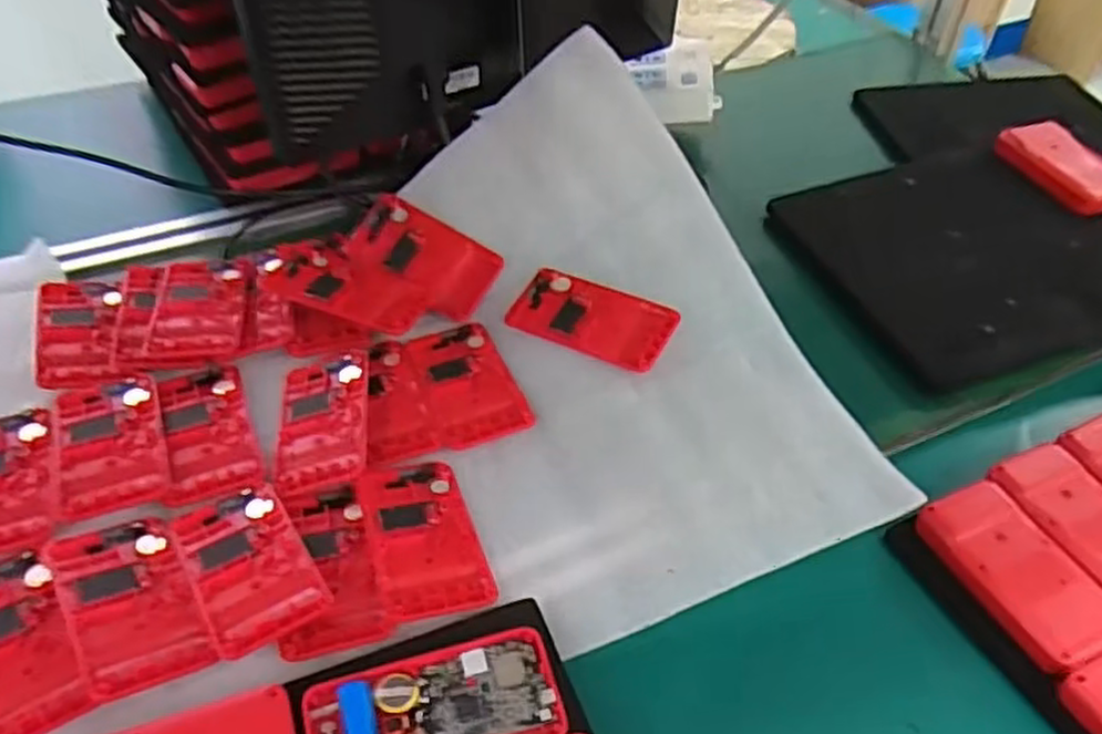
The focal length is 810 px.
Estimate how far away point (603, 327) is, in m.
0.590
